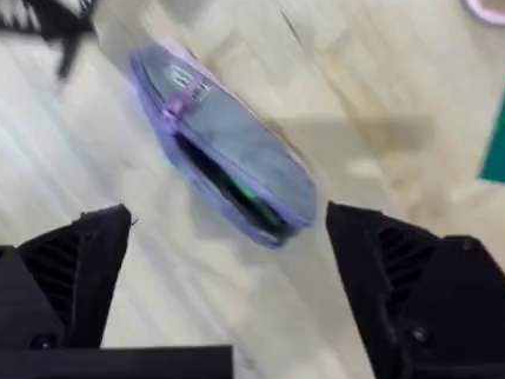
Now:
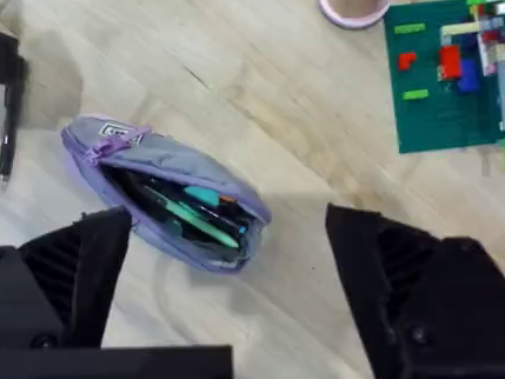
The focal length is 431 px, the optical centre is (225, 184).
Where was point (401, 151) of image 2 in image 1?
[481, 176]
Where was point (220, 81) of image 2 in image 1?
[316, 41]
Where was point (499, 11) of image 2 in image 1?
out of view
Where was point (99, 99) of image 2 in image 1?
[179, 18]
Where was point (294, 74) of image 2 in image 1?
[400, 57]
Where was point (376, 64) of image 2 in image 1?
[494, 72]
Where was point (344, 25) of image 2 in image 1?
[479, 16]
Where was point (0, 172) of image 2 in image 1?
[58, 69]
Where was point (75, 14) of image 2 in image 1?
out of view
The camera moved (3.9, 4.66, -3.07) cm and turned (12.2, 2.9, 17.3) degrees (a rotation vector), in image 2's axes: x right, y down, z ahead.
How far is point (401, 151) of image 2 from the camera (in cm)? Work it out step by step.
Match in image 1: (481, 176)
Lens distortion: small
With the camera's turn undone = (481, 176) rotated by (-12.2, -2.9, -17.3) degrees = (453, 195)
Disparity in x = 453 − 401 = 52 px
Pixels from centre = 453 − 225 = 228 px
Depth = (focal length × move right − pixels from centre × move ahead) / disparity = (431 × 3.9 − 228 × (-3.07)) / 52 = (1680.9 − (-699.96)) / 52 = 2380.86 / 52 = 45.8 cm
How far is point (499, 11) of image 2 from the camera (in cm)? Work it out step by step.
Match in image 1: out of view, so can't triangulate
Depth by eye ≈ 36.5 cm
